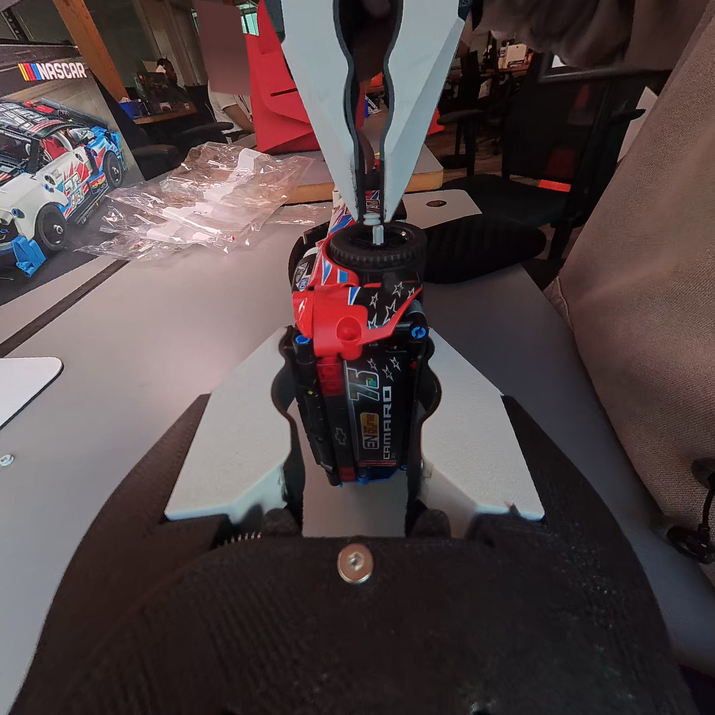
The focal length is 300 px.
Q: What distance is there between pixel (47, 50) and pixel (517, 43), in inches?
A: 212.8
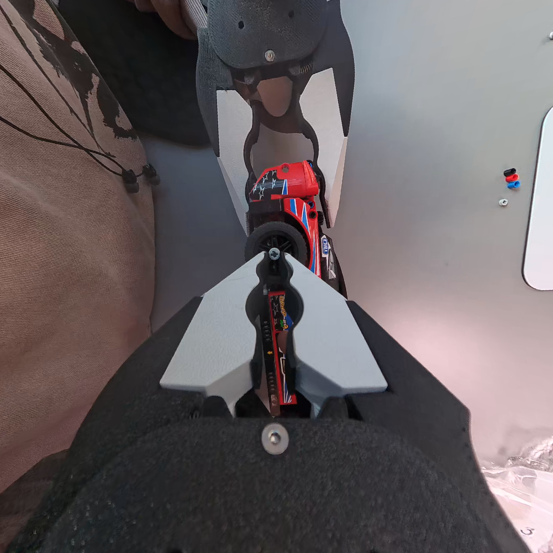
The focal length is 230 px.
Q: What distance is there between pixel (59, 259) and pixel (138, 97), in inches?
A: 7.5
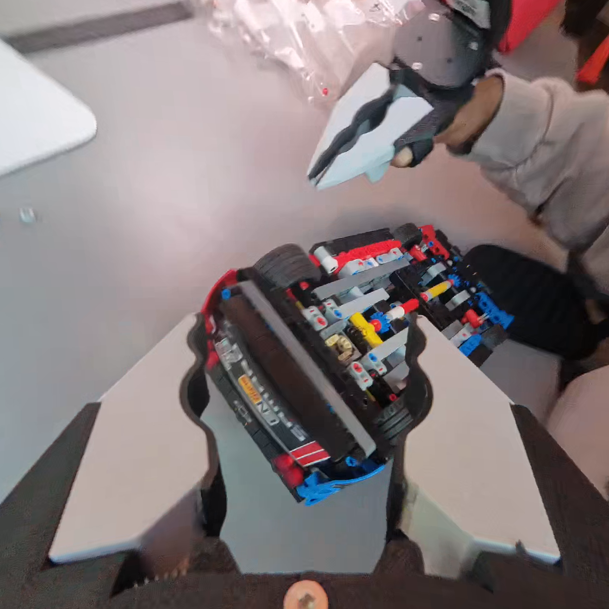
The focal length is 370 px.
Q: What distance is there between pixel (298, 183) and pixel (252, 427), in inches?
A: 11.2
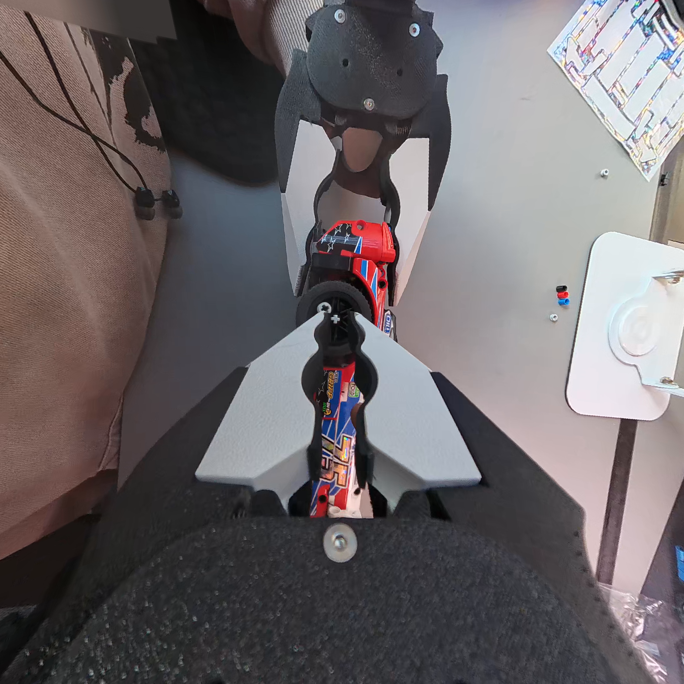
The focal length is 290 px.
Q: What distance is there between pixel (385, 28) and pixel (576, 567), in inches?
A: 9.1
